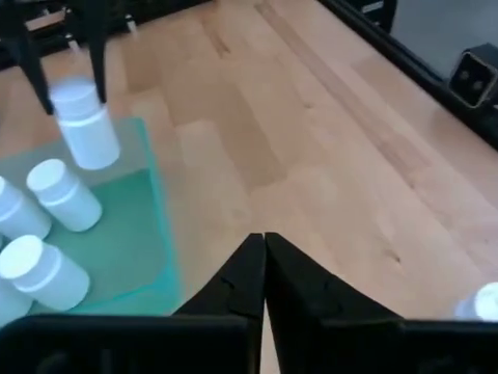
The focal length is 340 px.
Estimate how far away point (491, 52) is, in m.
0.310
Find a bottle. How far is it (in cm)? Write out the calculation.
Pixel: (81, 112)
Opposite edges: (69, 78), (101, 168)
Span in the image = √((101 - 69)² + (168 - 78)²) = 96 px
True span ≈ 7.6 cm
Depth = focal length · true span / span in the image = 340 · 7.6 / 96 = 26.9 cm
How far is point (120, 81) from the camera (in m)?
0.496
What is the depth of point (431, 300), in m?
0.246
